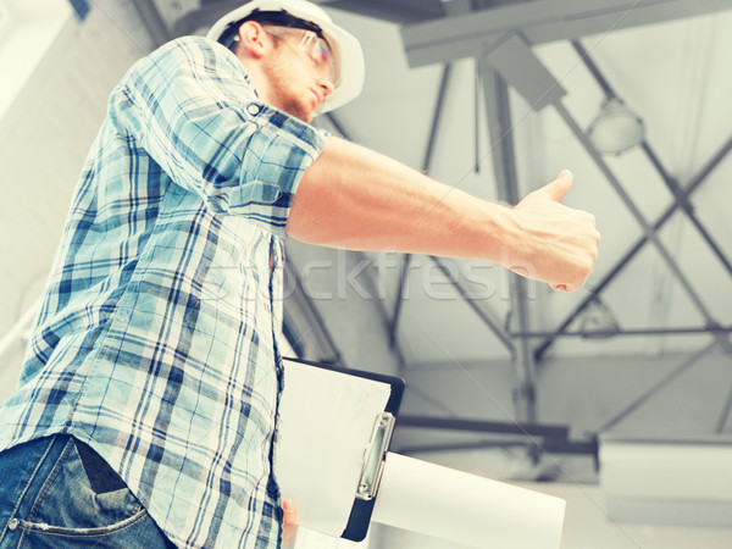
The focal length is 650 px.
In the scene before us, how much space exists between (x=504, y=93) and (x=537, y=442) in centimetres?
284

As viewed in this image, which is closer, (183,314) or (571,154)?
(183,314)

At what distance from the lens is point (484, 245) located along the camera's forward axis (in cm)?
56

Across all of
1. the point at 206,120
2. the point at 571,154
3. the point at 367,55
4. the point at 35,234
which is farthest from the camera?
the point at 571,154

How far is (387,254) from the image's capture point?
2.49 metres

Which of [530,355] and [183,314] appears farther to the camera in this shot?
[530,355]

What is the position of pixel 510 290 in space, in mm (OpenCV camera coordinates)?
(803, 92, 3598)

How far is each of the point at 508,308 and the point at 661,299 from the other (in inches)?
43.4

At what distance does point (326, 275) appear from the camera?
2773 millimetres

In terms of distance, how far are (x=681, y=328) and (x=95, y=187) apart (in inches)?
174

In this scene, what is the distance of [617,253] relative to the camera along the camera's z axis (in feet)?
12.4

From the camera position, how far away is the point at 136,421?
527 millimetres

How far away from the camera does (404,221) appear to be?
54 centimetres

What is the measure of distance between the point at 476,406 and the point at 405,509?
406 cm

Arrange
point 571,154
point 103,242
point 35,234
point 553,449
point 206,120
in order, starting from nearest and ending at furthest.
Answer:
point 206,120
point 103,242
point 35,234
point 571,154
point 553,449

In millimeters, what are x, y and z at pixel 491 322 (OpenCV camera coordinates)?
(767, 296, 3971)

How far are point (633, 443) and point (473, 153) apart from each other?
2148 millimetres

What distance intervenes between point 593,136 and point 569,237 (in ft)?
7.91

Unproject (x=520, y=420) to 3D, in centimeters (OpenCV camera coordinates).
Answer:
(114, 108, 477)

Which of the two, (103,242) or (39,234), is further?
(39,234)

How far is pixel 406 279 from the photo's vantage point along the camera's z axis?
281cm

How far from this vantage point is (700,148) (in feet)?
11.1

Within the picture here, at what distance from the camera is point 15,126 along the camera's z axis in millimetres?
1592
